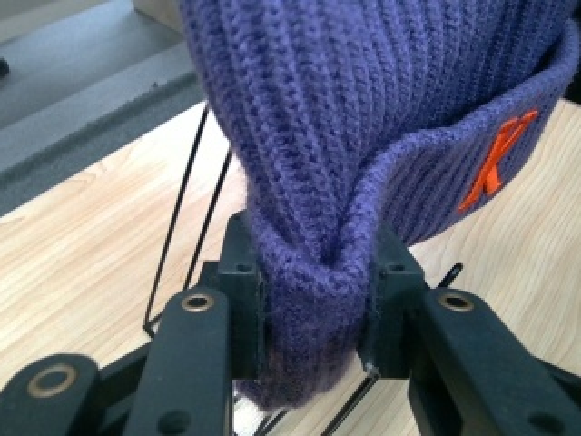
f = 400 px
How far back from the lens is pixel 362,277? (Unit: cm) 7.5
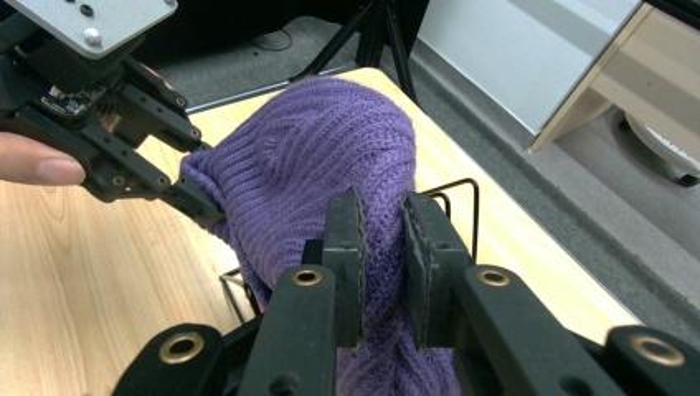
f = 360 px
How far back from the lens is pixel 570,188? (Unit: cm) 132.5
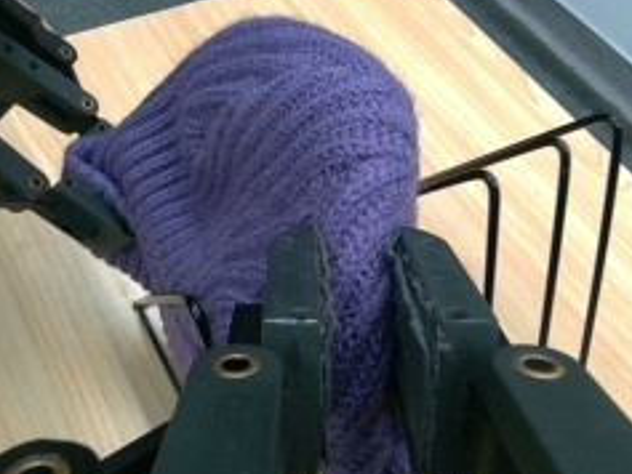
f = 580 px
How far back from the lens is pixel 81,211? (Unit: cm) 21.4
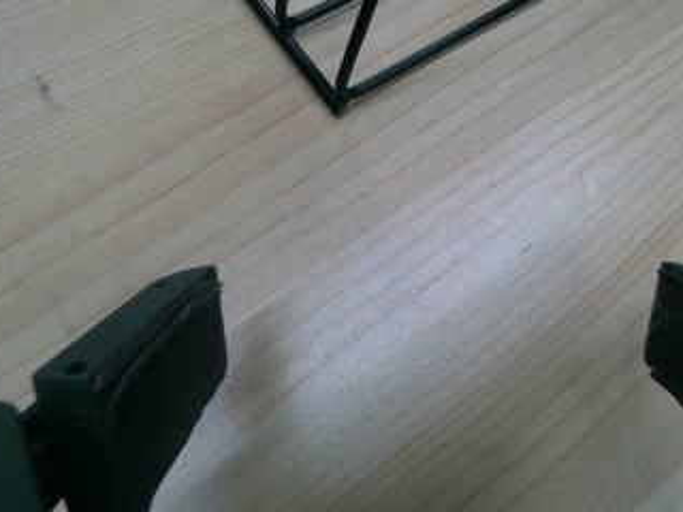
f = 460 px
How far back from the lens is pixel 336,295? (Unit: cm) 11.8
